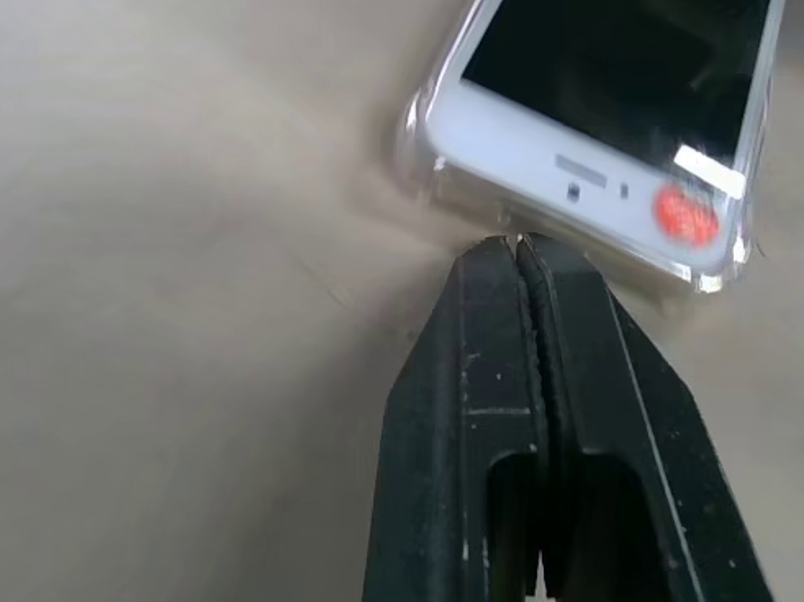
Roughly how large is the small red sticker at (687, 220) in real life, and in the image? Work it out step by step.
True size ≈ 1.1 cm
Edges: (655, 201), (714, 237)
Apparent size = √((714 − 655)² + (237 − 201)²) = 69 px
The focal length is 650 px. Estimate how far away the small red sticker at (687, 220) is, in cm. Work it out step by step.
Distance = focal length × true size ÷ apparent size = 650 × 1.1 ÷ 69 = 10.4 cm
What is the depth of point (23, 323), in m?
0.085
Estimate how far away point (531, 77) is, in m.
0.110
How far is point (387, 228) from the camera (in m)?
0.104
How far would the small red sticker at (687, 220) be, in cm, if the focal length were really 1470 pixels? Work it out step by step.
Distance = focal length × true size ÷ apparent size = 1470 × 1.1 ÷ 69 = 23.4 cm
